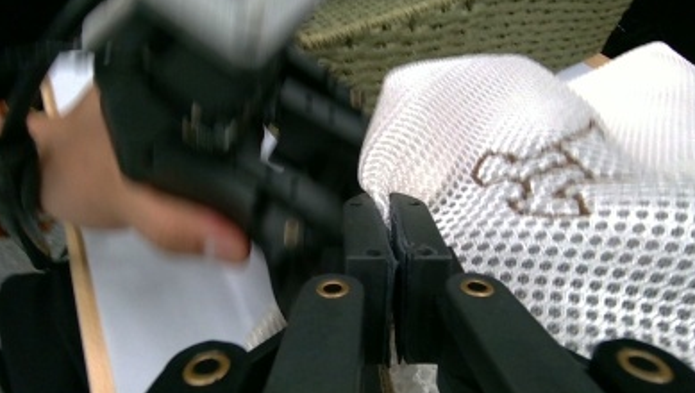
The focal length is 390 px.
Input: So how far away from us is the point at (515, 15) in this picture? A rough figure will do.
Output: 305 millimetres
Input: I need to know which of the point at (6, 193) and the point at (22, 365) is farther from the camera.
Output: the point at (22, 365)
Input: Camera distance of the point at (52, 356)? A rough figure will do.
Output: 281 millimetres
